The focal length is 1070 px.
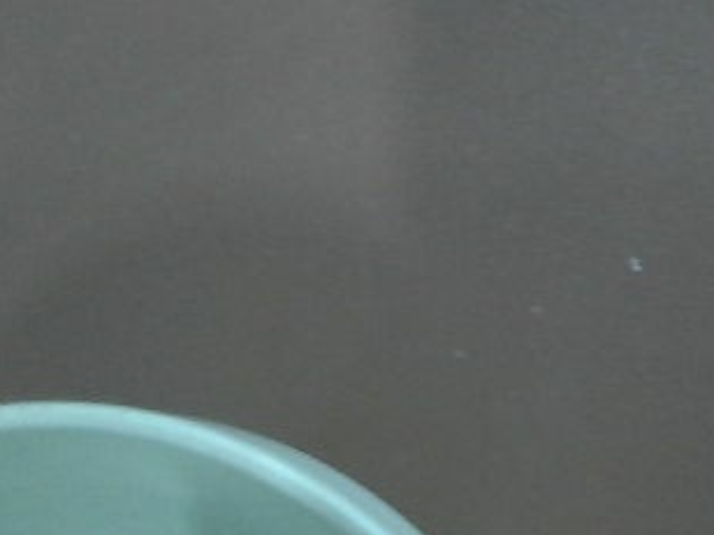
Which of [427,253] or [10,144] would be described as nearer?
[427,253]

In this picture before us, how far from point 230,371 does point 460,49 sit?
0.080 meters

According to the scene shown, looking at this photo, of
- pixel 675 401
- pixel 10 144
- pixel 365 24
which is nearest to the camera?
pixel 675 401

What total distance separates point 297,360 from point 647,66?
9.1 cm

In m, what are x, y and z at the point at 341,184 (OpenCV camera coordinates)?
(-0.003, -0.017, 0.219)

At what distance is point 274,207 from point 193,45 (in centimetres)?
3.9

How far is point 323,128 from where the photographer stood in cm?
22.1

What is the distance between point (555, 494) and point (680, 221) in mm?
58

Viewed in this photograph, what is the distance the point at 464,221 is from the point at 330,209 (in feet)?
0.091

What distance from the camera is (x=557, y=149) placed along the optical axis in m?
0.208

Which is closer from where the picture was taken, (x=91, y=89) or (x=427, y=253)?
(x=427, y=253)

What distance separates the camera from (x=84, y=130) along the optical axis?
0.775ft

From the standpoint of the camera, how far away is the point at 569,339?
204mm

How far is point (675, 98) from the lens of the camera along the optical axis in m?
0.202

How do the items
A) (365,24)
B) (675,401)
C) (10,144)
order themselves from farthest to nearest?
(10,144), (365,24), (675,401)

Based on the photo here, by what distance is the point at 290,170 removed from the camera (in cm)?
22.3

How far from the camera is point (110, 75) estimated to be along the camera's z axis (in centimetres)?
23.5

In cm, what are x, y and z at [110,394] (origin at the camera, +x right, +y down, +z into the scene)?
(-5.1, 2.7, 23.1)

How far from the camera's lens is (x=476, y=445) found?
0.207m

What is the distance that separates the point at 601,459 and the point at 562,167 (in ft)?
0.188

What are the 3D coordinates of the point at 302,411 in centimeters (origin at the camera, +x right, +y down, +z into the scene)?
(-1.1, 2.9, 21.8)

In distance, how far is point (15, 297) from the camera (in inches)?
9.39

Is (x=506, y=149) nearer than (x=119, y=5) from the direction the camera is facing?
Yes
